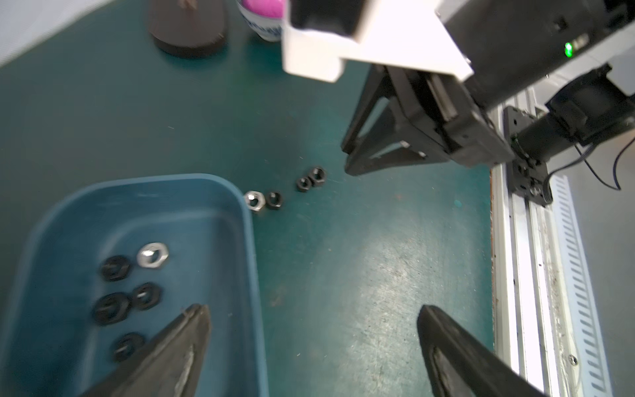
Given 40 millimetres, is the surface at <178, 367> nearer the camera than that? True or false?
false
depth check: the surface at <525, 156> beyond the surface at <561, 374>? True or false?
true
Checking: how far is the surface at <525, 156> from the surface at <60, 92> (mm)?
That's roughly 699 millimetres.
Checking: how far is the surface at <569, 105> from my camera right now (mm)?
The camera is 323 millimetres from the surface at <569, 105>.
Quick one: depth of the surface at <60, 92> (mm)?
Depth: 285 millimetres.
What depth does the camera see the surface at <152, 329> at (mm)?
Around 207 millimetres.
